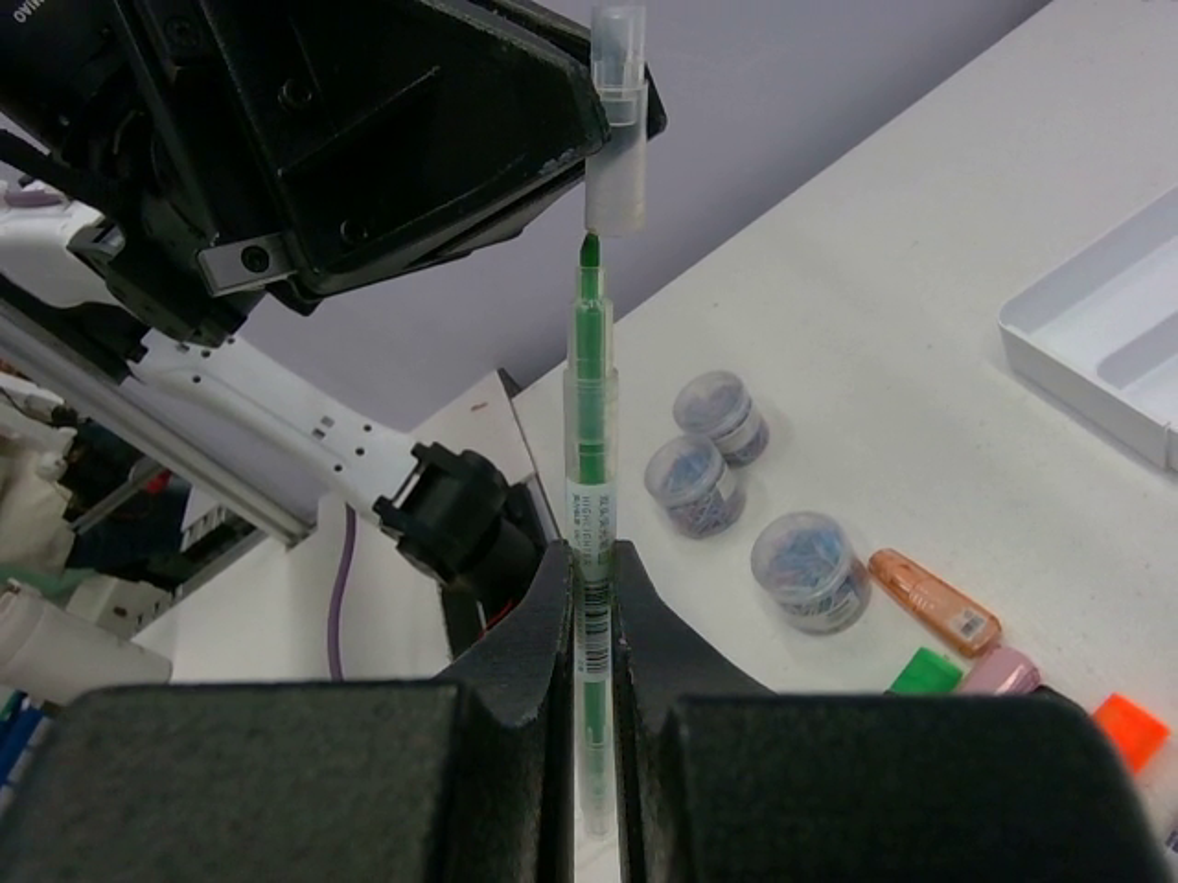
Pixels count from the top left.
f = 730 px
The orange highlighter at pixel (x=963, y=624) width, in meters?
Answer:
0.025 m
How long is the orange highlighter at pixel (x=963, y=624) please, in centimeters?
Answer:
8.4 cm
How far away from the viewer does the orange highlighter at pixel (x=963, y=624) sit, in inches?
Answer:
15.5 in
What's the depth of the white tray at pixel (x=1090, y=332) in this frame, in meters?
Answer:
0.468 m
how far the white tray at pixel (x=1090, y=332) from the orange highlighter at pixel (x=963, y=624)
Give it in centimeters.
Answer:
22.4 cm
